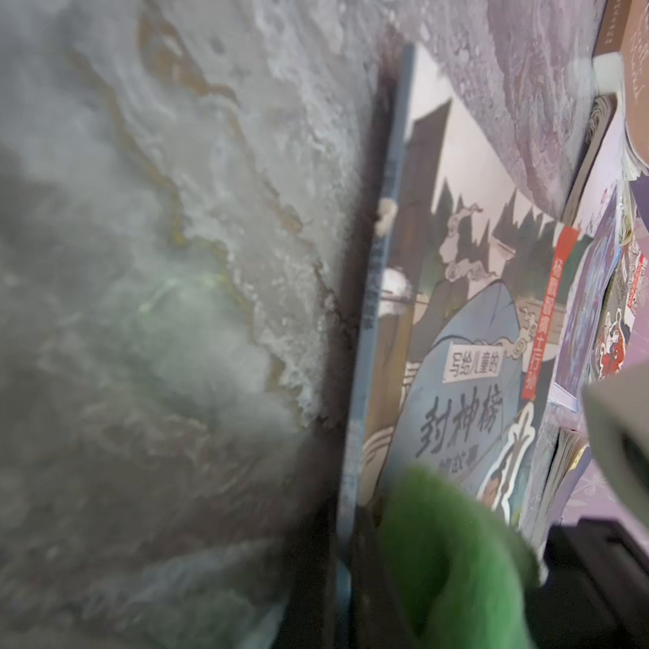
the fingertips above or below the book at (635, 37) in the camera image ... below
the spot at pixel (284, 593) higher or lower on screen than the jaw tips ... lower
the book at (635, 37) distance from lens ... 8.8 inches
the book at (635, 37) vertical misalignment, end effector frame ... up by 5.2 inches
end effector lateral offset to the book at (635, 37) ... right by 7.1 inches
